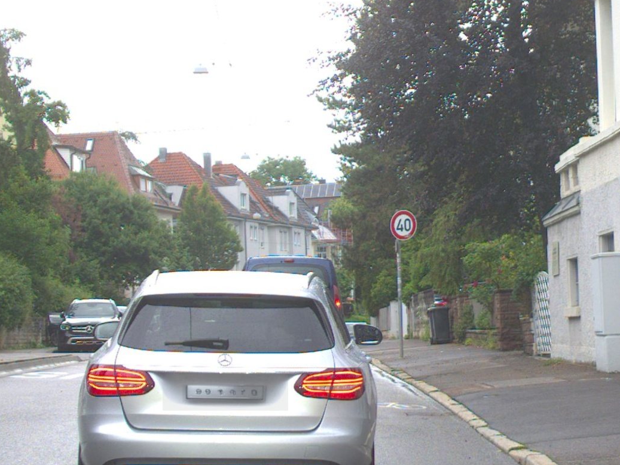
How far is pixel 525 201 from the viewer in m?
33.7

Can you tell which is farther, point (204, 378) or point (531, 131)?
point (531, 131)

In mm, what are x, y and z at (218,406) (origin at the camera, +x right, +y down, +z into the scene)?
(-503, 953, 11314)

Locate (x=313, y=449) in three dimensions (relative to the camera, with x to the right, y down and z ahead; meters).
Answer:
(0.02, 1.18, 11.22)

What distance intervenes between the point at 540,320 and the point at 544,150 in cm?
750

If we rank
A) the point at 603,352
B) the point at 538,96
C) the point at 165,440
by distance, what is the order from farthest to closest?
the point at 538,96 > the point at 603,352 > the point at 165,440

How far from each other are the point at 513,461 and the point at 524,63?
17.1 metres

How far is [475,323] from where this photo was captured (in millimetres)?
47707

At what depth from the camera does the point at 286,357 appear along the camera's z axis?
11.3m

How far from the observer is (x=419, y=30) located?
109ft

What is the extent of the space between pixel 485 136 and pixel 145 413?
78.0ft

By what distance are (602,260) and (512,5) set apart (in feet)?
24.6

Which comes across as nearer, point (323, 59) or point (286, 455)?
point (286, 455)

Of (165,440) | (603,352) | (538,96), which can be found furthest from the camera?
(538,96)

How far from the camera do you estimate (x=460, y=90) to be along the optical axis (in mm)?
33938

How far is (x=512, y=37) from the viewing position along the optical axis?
33.5m

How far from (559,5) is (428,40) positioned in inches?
91.1

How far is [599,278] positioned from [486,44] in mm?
6949

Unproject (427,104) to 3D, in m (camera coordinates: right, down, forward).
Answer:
(1.95, -2.10, 33.97)

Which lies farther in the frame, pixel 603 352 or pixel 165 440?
pixel 603 352

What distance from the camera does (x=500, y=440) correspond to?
1764 centimetres

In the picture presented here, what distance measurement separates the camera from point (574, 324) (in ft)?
101

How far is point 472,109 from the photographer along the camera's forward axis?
111 ft
